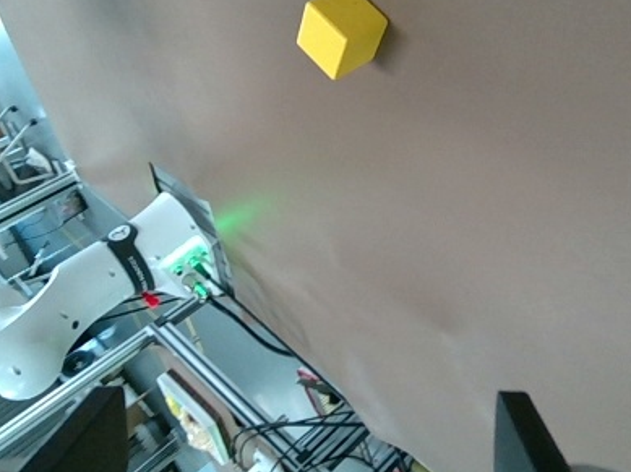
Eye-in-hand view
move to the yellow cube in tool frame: 0 cm right, then 14 cm up, then 35 cm forward
